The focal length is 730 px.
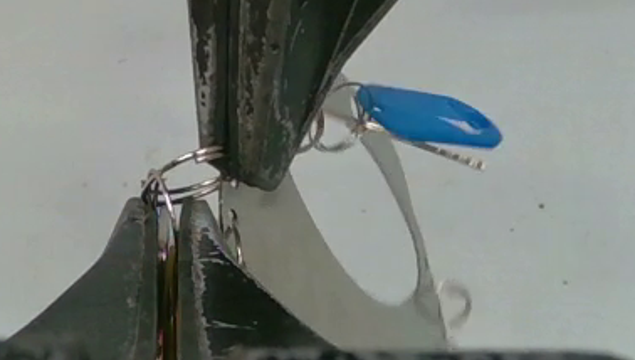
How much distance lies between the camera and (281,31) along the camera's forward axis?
0.12m

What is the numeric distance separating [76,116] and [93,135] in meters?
0.03

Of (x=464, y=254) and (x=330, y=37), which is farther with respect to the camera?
(x=464, y=254)

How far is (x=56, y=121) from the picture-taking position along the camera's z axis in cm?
63.5

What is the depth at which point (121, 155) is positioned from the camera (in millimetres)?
589

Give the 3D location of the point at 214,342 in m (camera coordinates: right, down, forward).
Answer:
(-0.011, 0.017, 0.077)

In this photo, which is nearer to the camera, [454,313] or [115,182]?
[454,313]

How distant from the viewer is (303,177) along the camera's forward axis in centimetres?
49.7

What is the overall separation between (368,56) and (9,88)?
393mm

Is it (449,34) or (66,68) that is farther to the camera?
(66,68)

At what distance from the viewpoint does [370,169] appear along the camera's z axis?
1.548 feet

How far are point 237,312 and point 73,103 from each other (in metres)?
0.58

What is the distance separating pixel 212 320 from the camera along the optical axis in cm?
8.4

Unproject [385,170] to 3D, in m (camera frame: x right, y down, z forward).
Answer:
(0.039, -0.006, 0.454)

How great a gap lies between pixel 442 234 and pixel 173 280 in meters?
0.36

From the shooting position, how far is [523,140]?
1.391 feet

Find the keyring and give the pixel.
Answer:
[313, 264]

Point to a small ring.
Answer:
[188, 172]

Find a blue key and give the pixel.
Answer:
(425, 118)

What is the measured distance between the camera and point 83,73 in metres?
0.62
